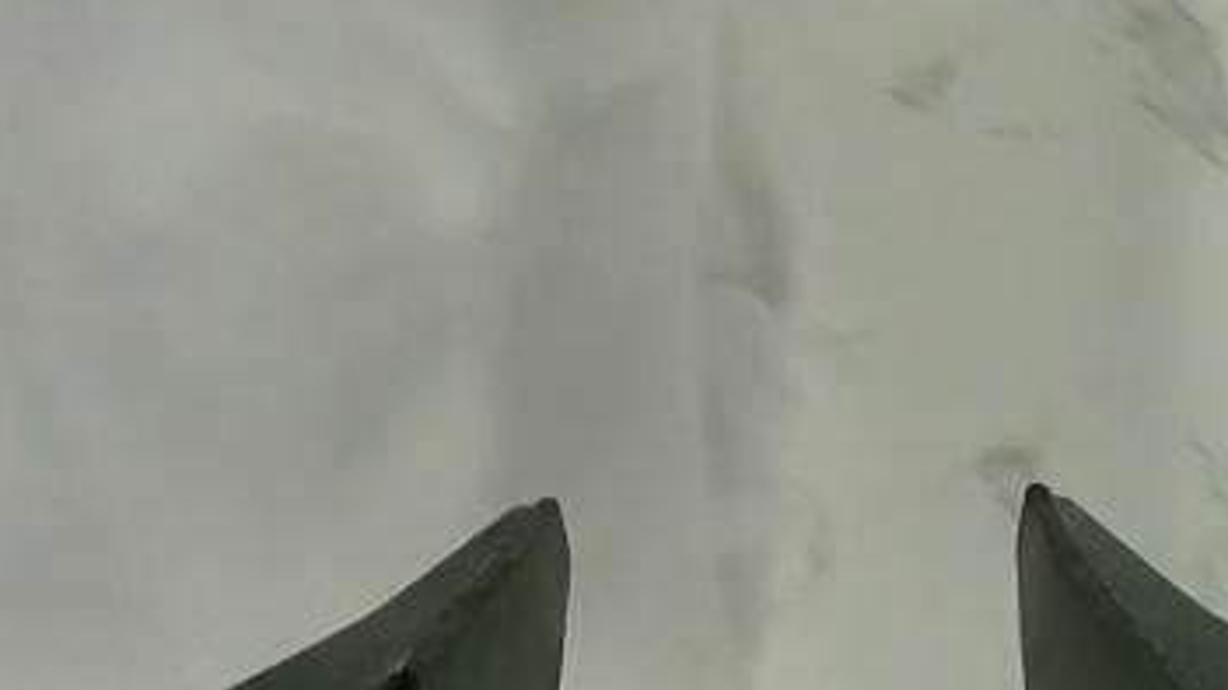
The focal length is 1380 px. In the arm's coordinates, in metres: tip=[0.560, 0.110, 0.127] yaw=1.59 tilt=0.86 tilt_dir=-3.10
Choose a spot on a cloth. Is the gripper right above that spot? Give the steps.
Cloth: pixel (225, 40)
Going straight down, the gripper lands at: (808, 454)
Offset right in the picture ≈ -0.106 m
Offset up in the picture ≈ 0.076 m
Picture right, in the arm's axes = (cos(yaw), sin(yaw)) = (cos(1.59), sin(1.59)) = (-0.019, 1.000)
Picture up, in the arm's axes = (-sin(yaw), cos(yaw)) = (-1.000, -0.019)
Move = offset right × picture right + offset up × picture up = -0.106 × (-0.019, 1.000) + 0.076 × (-1.000, -0.019) = (-0.074, -0.107) m
New position = tip + move = (0.560, 0.110) + (-0.074, -0.107) = (0.486, 0.003) m
Distance to move = √((-0.074)² + (-0.107)²) = 0.130 m
Lined up (within 0.02 m)? 0.130 ≥ 0.02, so no
